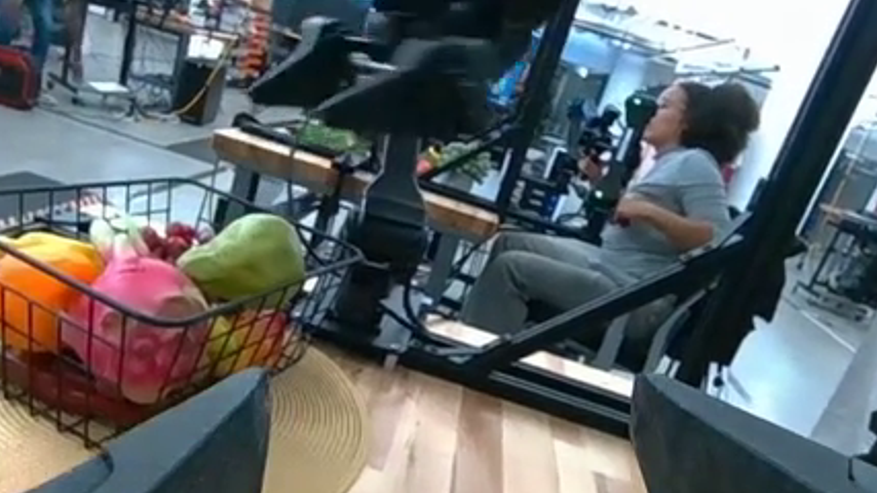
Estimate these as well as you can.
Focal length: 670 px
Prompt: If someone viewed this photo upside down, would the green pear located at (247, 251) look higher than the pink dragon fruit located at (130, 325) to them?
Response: no

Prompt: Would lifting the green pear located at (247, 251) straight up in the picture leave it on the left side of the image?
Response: yes

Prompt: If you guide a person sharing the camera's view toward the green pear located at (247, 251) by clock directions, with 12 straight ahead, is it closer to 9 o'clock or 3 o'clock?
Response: 9 o'clock

